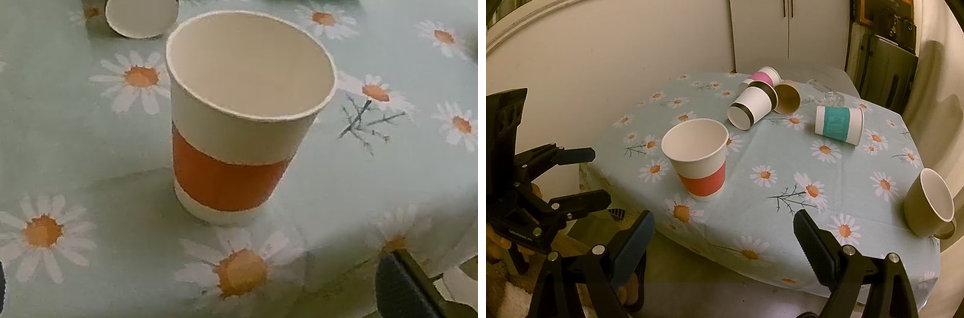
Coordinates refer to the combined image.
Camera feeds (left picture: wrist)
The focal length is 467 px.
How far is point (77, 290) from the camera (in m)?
0.20
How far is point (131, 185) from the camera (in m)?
0.25
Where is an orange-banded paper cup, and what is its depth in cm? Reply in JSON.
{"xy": [239, 119], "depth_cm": 16.9}
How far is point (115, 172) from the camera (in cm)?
25.4
